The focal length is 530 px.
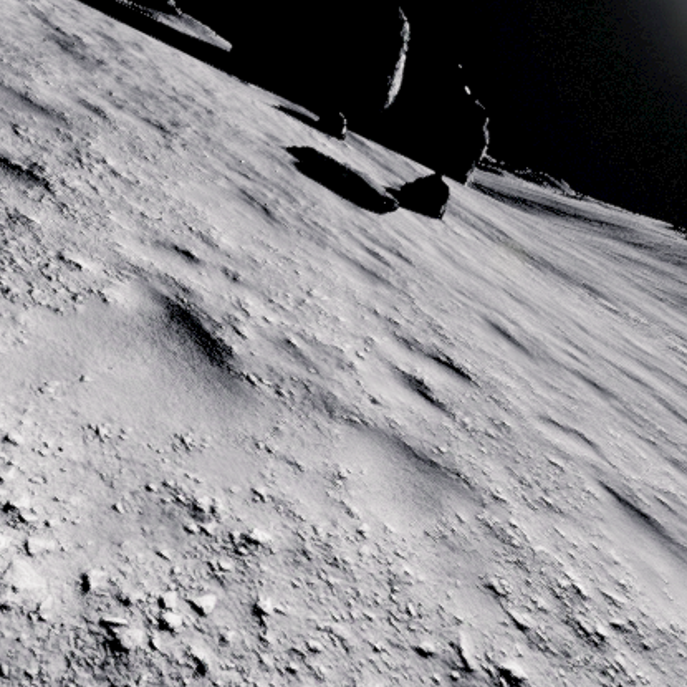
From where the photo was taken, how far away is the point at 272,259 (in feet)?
19.0

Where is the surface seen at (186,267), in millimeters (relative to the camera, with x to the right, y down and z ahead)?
(-1246, -618, 4575)

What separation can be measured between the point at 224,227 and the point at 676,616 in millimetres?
5387

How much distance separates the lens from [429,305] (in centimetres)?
747

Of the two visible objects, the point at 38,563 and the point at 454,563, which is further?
the point at 454,563

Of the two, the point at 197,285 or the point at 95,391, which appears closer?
the point at 95,391

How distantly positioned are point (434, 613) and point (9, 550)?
173 centimetres

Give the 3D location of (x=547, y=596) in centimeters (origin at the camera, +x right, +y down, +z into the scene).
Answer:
(120, 149, 294)

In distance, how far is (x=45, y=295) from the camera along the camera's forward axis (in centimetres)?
333

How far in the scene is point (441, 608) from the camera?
8.24 feet

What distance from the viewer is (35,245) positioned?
3.77 metres

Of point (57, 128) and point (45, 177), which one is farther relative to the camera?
point (57, 128)

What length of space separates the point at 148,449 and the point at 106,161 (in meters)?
4.41

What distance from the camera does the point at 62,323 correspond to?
3.16 m

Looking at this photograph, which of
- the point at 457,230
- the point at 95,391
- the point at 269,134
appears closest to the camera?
the point at 95,391

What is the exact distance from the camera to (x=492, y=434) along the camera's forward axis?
4589 mm

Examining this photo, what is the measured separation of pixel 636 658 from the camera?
2.81 metres

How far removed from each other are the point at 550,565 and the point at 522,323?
7021 mm

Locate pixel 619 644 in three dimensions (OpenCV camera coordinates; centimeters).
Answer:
(161, 175, 285)

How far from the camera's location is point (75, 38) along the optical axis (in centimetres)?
1146

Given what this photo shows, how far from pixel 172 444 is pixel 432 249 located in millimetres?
10043

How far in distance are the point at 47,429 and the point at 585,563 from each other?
10.8 ft

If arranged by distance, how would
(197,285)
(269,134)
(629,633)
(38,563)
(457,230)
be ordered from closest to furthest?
1. (38,563)
2. (629,633)
3. (197,285)
4. (269,134)
5. (457,230)
